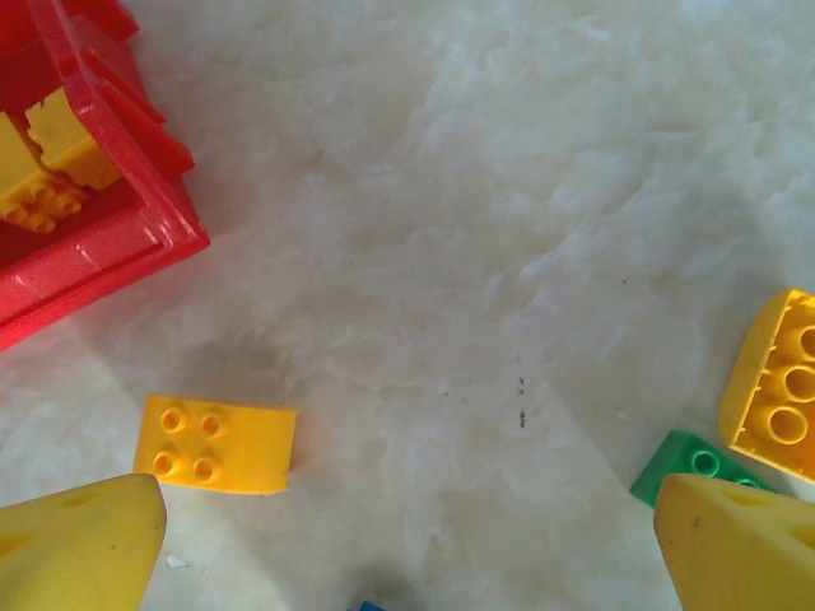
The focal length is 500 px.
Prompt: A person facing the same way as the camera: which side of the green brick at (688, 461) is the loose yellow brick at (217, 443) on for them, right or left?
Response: left

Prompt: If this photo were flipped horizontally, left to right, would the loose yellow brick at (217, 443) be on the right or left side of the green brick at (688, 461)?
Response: right

